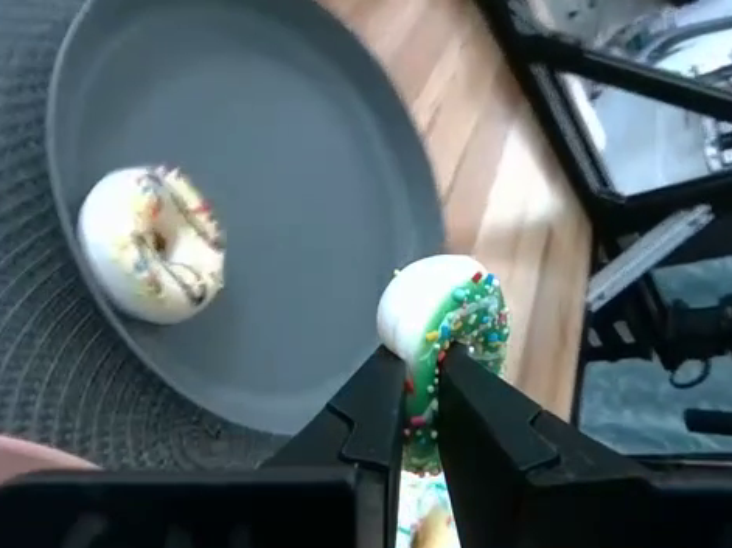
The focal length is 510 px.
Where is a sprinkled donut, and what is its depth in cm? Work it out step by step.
Pixel: (149, 232)
Edge pixels: (120, 170), (186, 319)
Span in pixels = √((186 - 120)² + (319 - 170)²) = 163 px
True span ≈ 4.4 cm
Distance = focal length × true span / span in pixels = 510 × 4.4 / 163 = 13.8 cm
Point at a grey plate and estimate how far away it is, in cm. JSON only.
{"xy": [226, 87], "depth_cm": 20.7}
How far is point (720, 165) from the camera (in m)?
0.485
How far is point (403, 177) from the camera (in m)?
0.282
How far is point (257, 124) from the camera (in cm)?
21.7
